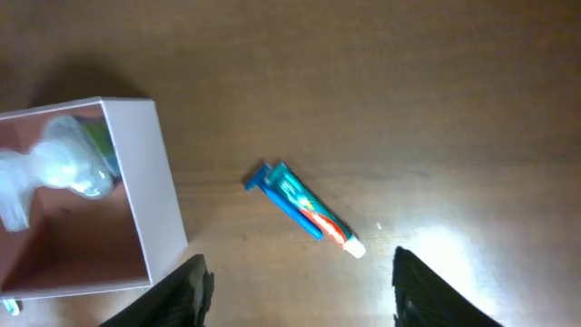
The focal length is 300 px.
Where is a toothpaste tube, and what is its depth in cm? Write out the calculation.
Location: (283, 182)
Edge pixels: (272, 170), (359, 257)
Apparent span = √((359 − 272)² + (257 − 170)²) = 123 px
Physical span ≈ 15.1 cm
Depth = focal length × physical span / apparent span = 300 × 15.1 / 123 = 36.8 cm
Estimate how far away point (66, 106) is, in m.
0.271
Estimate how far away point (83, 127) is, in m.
0.274
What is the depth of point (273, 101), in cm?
34.8
